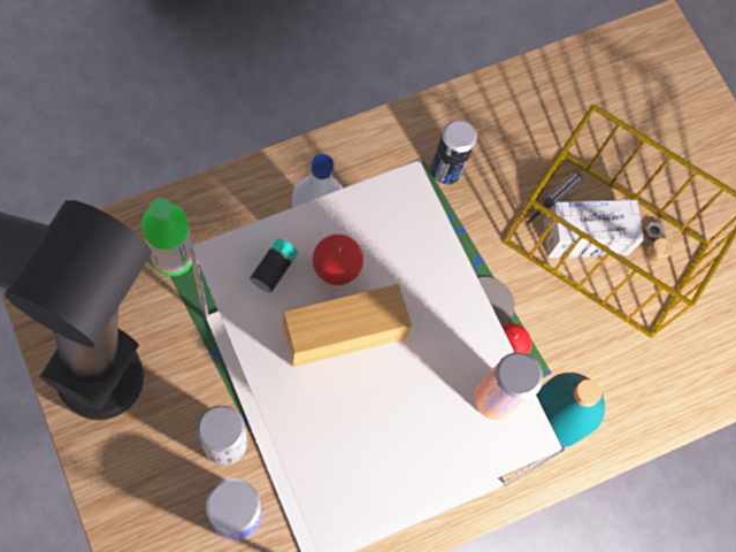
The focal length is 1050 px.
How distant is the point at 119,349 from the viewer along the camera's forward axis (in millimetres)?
1444

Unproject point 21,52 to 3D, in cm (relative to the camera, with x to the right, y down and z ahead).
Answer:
(-88.0, -56.8, 262.7)

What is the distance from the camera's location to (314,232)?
1333 mm

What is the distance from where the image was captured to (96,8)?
2.687m

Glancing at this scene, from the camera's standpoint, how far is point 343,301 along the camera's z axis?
4.076ft

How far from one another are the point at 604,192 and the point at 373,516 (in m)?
0.769

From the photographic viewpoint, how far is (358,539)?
4.987ft

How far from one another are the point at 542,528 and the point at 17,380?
1.232 metres

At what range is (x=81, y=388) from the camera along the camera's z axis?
1.412 meters

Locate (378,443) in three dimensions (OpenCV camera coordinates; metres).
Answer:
(0.013, 0.200, 1.253)

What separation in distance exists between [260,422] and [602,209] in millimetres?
623

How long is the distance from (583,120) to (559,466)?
521mm

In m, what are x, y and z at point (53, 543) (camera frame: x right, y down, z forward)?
(-0.684, 0.582, 2.253)

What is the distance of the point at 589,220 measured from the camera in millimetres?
1644

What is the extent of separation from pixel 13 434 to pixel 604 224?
141.3 cm

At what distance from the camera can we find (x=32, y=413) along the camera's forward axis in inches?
92.08

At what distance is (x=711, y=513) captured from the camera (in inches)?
94.72

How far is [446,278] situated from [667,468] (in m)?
1.322
